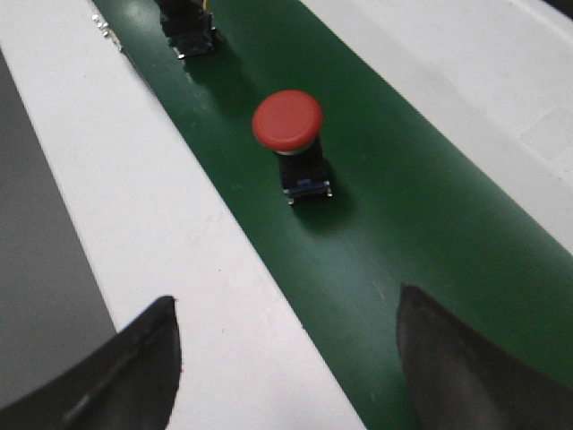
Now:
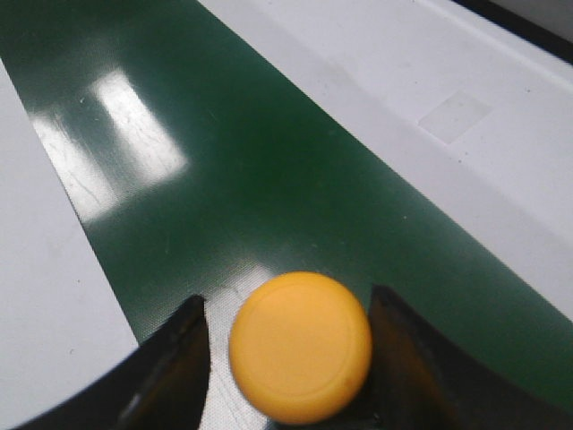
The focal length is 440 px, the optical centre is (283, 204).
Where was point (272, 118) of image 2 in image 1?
[404, 148]
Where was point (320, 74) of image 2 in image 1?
[423, 81]
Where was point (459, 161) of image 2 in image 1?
[558, 178]
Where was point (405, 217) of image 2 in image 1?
[533, 251]
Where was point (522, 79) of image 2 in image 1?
out of view
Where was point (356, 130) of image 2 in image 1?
[460, 141]
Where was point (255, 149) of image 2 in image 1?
[392, 177]
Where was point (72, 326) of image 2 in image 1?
[220, 309]
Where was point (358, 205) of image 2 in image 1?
[490, 237]
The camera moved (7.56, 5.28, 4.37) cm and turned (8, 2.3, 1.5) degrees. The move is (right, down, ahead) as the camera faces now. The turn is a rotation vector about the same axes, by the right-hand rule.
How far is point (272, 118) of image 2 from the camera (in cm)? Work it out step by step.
Same point in image 1: (404, 148)
Lens distortion: small
With the camera's turn undone = (404, 148) rotated by (-8, -2.3, -1.5) degrees = (384, 207)
Disparity in x = 384 - 272 = 112 px
Pixels from centre = 384 - 283 = 101 px
Depth = (focal length × move right - pixels from centre × move ahead) / disparity = (440 × 7.56 - 101 × 4.37) / 112 = (3326.4 - 441.37) / 112 = 2885.03 / 112 = 25.8 cm
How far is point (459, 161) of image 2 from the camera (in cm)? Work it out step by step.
Same point in image 1: (558, 178)
Lens distortion: small
With the camera's turn undone = (558, 178) rotated by (-8, -2.3, -1.5) degrees = (534, 233)
Disparity in x = 534 - 459 = 75 px
Pixels from centre = 534 - 283 = 251 px
Depth = (focal length × move right - pixels from centre × move ahead) / disparity = (440 × 7.56 - 251 × 4.37) / 75 = (3326.4 - 1096.87) / 75 = 2229.53 / 75 = 29.7 cm
